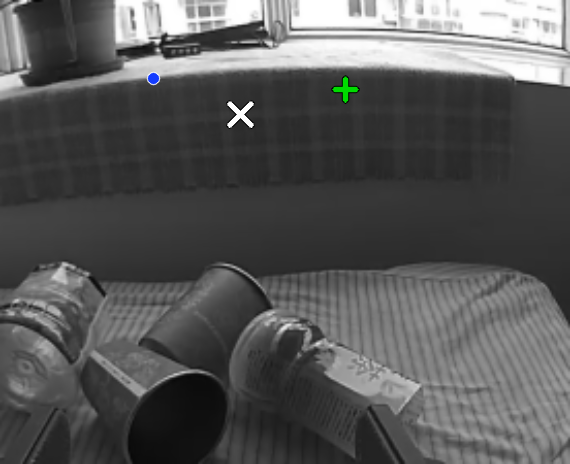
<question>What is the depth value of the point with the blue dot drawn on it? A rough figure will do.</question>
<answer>20 inches</answer>
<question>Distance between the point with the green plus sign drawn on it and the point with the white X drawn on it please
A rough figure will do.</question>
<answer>5 inches</answer>
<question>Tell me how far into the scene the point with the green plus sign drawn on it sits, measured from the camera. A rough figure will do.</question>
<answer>21 inches</answer>
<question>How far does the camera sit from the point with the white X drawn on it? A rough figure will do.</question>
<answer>21 inches</answer>
